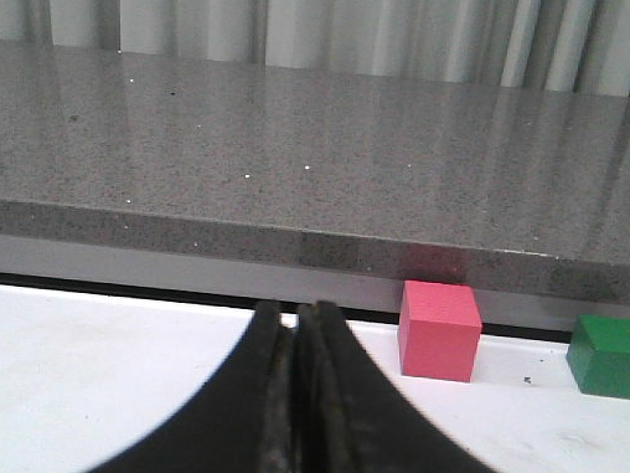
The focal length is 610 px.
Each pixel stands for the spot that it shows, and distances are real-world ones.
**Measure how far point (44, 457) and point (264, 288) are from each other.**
About 24.1 centimetres.

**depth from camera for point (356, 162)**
Depth: 72.5 centimetres.

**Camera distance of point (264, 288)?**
The depth is 60.5 centimetres.

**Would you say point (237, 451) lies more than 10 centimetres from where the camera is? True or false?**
false

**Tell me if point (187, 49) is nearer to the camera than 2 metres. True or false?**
true

